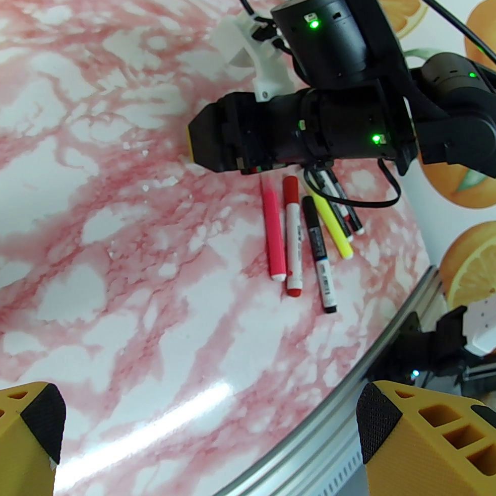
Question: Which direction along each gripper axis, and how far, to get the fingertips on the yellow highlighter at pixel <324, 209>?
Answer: Right 16.7 centimeters, down 7.4 centimeters and forward 32.2 centimeters.

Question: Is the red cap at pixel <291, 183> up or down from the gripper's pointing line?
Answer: Down.

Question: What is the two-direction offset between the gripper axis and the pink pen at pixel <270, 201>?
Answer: Right 8.5 centimeters and down 4.8 centimeters.

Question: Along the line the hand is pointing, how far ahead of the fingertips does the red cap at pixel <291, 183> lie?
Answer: 31.6 centimeters.

